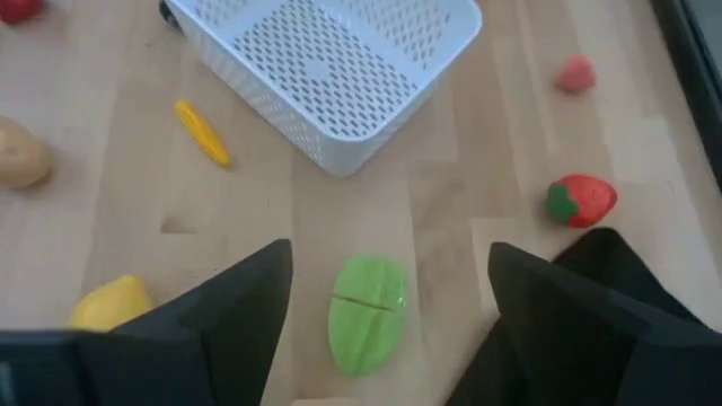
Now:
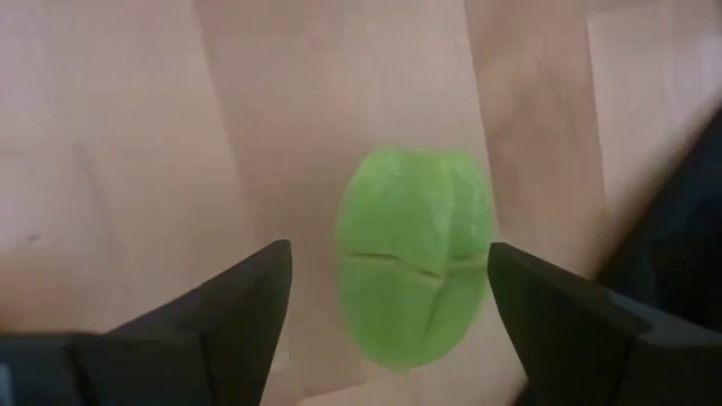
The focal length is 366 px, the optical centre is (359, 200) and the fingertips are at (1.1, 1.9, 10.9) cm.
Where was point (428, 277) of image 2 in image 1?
[369, 307]
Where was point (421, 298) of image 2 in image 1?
[365, 319]
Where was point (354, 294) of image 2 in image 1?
[334, 318]
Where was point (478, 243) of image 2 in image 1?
[402, 306]
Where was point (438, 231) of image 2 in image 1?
[375, 287]
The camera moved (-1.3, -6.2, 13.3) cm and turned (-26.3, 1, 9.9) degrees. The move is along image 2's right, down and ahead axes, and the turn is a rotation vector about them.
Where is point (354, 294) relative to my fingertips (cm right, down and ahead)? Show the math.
Same point in image 1: (334, 318)
Lens distortion: small
Corrected for the turn = (334, 318) rotated by (26.3, -1, -9.9) degrees = (334, 150)
Shift in y = 150 - 294 = -144 px
Pixels from centre = 150 - 200 = -50 px
Depth = (focal length · move down - pixels from centre · move ahead) / shift = (366 · (-6.2) - (-50) · 13.3) / (-144) = (-2269.2 - (-665)) / (-144) = -1604.2 / (-144) = 11.1 cm
Right of the camera = (x - centre x) · depth / focal length = (354 - 359) · 11.1 / 366 = -0.2 cm
Down from the camera = (y - centre y) · depth / focal length = (294 - 200) · 11.1 / 366 = 2.9 cm
From the fingertips = (right, down, depth) - fingertips = (-0.2, 2.9, 11.1) - (1.1, 1.9, 10.9) = (-1.3, 1.0, 0.2) cm
If I closed now, would that point be between the fingertips? maybe
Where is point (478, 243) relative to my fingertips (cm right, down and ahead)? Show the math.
Same point in image 1: (402, 306)
Lens distortion: small
Corrected for the turn = (402, 306) rotated by (26.3, -1, -9.9) degrees = (397, 127)
Shift in y = 127 - 243 = -116 px
Pixels from centre = 127 - 200 = -73 px
Depth = (focal length · move down - pixels from centre · move ahead) / shift = (366 · (-6.2) - (-73) · 13.3) / (-116) = (-2269.2 - (-970.9)) / (-116) = -1298.3 / (-116) = 11.2 cm
Right of the camera = (x - centre x) · depth / focal length = (478 - 359) · 11.2 / 366 = 3.6 cm
Down from the camera = (y - centre y) · depth / focal length = (243 - 200) · 11.2 / 366 = 1.3 cm
From the fingertips = (right, down, depth) - fingertips = (3.6, 1.3, 11.2) - (1.1, 1.9, 10.9) = (2.5, -0.6, 0.3) cm
If I closed now, would that point be between the fingertips? maybe
